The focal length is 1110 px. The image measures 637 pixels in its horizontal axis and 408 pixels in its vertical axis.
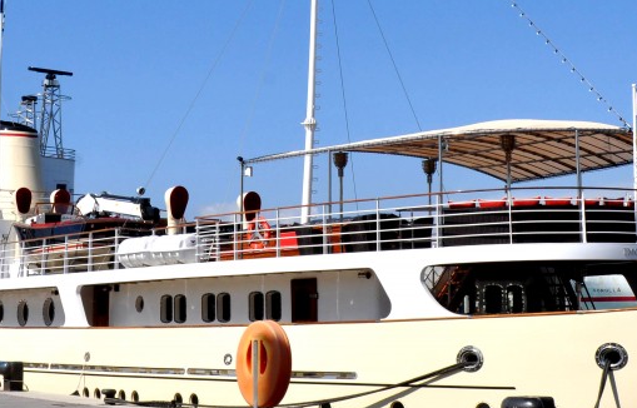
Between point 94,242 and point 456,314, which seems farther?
point 94,242

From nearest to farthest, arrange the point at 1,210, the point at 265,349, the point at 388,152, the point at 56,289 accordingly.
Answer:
1. the point at 265,349
2. the point at 388,152
3. the point at 56,289
4. the point at 1,210

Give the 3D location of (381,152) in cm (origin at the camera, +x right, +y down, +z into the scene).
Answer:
(111, -92, 1978)

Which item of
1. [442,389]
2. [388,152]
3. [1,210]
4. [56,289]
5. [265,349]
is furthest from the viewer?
[1,210]

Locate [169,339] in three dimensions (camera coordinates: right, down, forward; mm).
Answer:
(-2709, 2468, 20091)

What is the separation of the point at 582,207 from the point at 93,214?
1418 cm

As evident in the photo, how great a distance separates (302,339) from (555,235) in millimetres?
4274

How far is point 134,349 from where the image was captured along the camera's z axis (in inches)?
820

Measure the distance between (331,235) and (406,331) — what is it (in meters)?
2.23

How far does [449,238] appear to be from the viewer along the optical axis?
16474 millimetres

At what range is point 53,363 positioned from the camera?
22854 mm

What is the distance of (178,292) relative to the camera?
828 inches

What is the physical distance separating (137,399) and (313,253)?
484 centimetres

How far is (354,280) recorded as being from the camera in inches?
723

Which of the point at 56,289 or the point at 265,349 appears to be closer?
the point at 265,349

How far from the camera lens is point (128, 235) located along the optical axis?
77.9 feet

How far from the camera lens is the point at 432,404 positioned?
1620cm

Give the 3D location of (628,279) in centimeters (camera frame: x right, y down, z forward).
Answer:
(521, 127, 1902)

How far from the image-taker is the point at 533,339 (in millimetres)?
15304

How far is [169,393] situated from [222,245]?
9.97 ft

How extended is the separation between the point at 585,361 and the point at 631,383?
0.64m

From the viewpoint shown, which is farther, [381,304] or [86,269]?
[86,269]

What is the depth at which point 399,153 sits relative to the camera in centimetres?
2000
